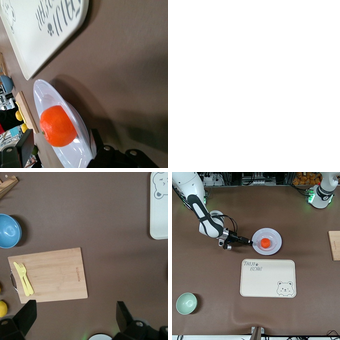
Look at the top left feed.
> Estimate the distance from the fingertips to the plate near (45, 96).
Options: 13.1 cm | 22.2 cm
13.1 cm
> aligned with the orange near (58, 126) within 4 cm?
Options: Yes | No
Yes
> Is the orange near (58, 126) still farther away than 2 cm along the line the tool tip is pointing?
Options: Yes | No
Yes
